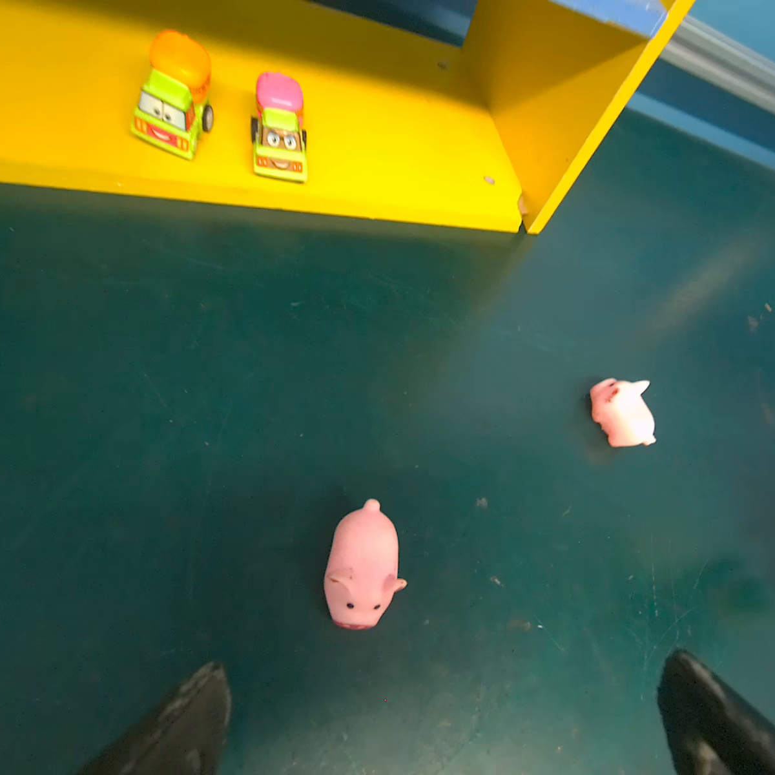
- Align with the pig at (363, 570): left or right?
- Left, as far as I can tell.
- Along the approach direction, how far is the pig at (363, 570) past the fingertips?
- About 74 mm along the axis.
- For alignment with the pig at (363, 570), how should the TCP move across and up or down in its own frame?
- The gripper should go 30 mm left and 41 mm down.
